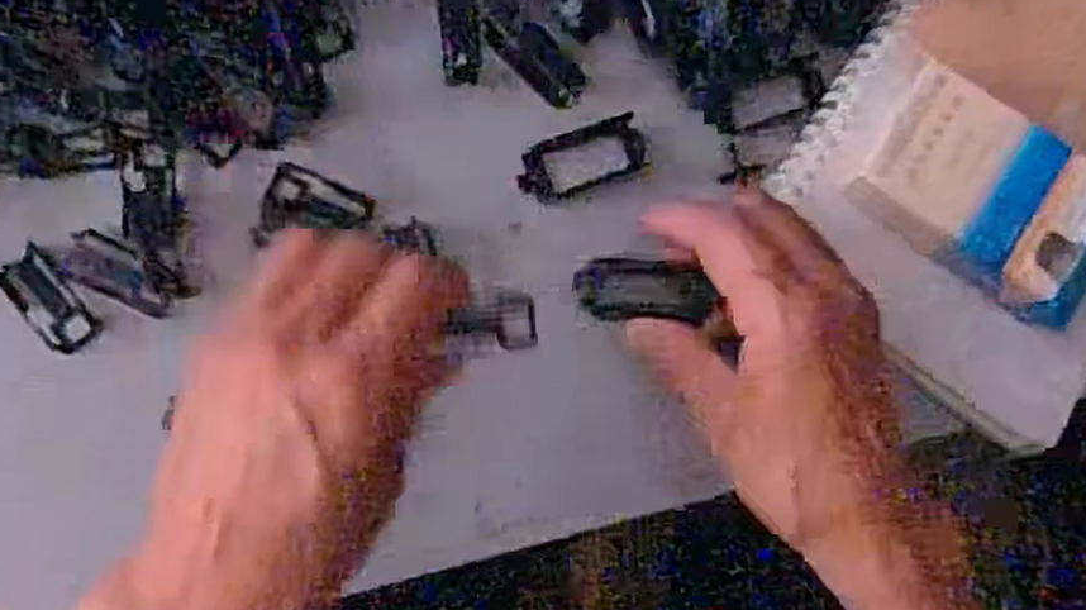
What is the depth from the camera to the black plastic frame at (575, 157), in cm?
38.7
